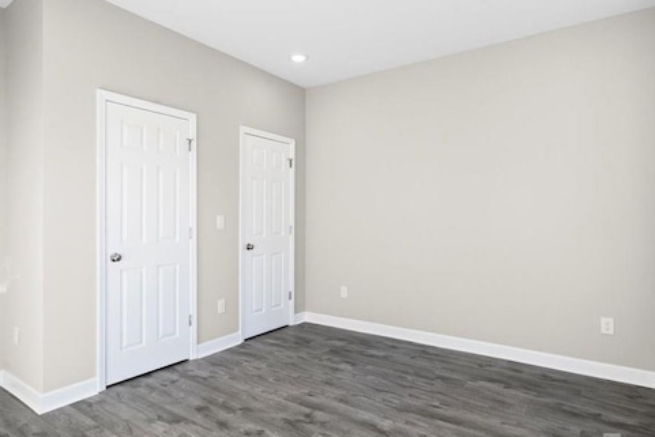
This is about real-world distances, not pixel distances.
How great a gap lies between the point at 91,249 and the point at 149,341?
2.86 ft

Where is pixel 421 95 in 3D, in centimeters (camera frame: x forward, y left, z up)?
(407, -92, 121)

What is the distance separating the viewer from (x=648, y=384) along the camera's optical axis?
3052 millimetres

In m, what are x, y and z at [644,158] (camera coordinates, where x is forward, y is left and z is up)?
(3.08, -2.32, 0.44)

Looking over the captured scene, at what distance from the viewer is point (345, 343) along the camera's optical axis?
158 inches

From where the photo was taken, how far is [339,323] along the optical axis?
4586mm

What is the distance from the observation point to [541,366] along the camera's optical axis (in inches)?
135

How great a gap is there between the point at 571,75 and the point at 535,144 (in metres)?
0.58

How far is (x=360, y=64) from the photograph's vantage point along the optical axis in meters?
4.14

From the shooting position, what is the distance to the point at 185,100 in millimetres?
3435

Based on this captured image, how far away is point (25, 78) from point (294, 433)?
116 inches

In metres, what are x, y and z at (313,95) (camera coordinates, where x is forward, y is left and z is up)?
(4.85, 0.17, 1.47)

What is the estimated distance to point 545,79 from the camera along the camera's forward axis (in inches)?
136

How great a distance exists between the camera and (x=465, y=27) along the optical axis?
335cm

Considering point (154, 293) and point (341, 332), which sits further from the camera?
point (341, 332)

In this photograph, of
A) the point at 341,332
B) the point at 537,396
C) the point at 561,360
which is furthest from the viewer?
the point at 341,332

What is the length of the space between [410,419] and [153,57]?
325cm

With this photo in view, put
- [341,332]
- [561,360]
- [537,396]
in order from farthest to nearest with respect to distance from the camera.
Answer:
[341,332] > [561,360] > [537,396]

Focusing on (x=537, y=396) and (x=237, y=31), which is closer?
(x=537, y=396)

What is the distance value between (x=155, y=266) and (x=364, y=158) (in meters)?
2.42

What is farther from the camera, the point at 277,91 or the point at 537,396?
the point at 277,91

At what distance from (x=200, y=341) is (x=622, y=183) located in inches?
143

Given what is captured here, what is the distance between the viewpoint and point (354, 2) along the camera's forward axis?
9.65 ft
